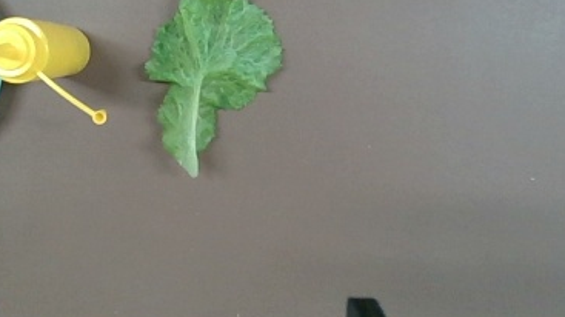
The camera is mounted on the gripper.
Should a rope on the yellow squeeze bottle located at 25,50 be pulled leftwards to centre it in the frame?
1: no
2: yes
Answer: 1
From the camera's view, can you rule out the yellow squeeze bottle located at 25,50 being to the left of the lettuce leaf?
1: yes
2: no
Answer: 2
